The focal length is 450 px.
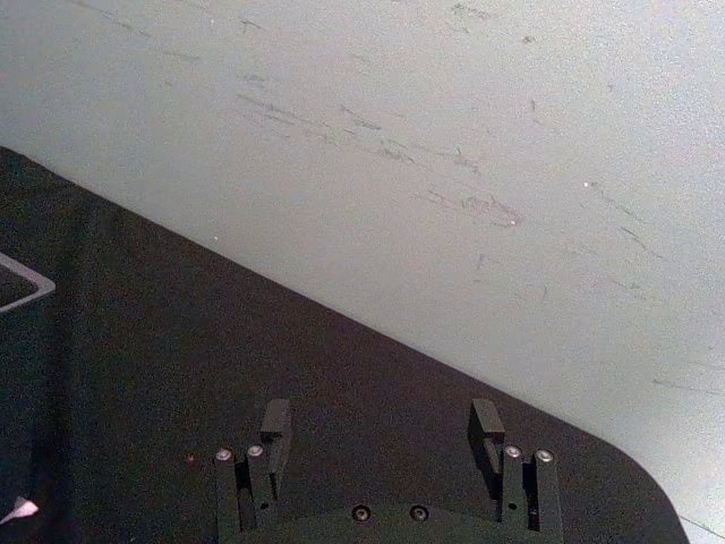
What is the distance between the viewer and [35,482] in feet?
0.719

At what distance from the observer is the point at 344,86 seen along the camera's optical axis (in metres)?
0.381

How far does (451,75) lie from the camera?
354mm

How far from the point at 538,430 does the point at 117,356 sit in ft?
1.155

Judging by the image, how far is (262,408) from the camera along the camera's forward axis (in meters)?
0.310

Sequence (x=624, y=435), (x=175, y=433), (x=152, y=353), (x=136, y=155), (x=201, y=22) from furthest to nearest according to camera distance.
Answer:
(x=136, y=155)
(x=624, y=435)
(x=201, y=22)
(x=152, y=353)
(x=175, y=433)

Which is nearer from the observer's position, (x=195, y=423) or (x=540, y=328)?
(x=195, y=423)

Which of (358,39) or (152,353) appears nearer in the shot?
(152,353)

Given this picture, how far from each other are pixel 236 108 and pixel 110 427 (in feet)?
0.956

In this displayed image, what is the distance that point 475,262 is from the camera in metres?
0.404

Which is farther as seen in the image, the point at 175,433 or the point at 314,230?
the point at 314,230

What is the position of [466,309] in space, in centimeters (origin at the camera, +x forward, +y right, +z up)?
(42.2, 10.1, -3.6)

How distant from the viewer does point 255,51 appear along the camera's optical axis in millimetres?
391

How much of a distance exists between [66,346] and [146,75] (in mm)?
275

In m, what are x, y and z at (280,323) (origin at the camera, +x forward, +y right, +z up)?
(0.400, -0.071, -0.046)

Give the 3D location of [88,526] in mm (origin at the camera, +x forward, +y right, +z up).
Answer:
(212, -130, -122)

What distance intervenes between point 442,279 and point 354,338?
10.0cm

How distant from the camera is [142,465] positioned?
24.6cm

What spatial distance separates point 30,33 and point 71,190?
15.9 centimetres

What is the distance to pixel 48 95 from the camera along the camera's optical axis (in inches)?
18.41

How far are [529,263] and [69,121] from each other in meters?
0.490

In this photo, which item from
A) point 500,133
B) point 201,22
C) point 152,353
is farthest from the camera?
point 201,22

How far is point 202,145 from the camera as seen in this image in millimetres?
438
